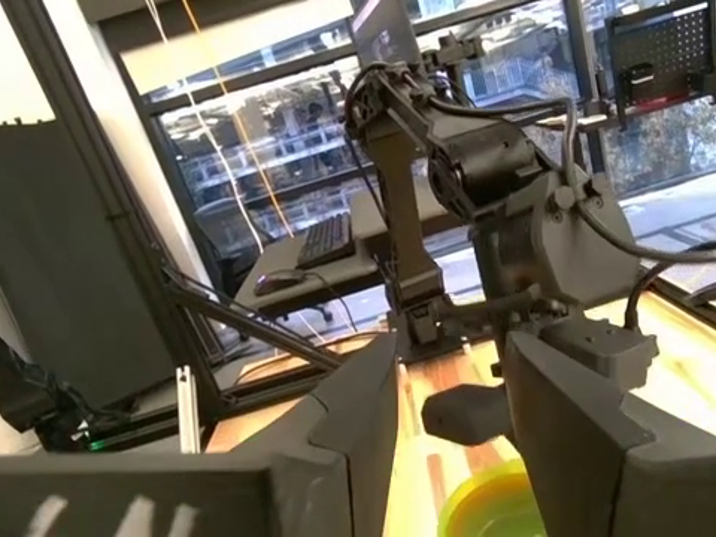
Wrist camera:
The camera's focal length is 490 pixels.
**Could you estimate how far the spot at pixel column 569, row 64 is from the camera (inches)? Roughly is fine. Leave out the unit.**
133

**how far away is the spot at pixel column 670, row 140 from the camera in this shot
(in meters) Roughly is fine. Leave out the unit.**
3.36

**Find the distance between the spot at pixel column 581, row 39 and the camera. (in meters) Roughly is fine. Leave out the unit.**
3.26

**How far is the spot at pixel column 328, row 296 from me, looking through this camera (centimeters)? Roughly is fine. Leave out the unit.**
113

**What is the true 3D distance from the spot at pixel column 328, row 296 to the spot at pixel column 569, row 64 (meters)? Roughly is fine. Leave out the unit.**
3.18

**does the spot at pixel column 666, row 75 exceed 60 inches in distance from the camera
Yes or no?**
yes

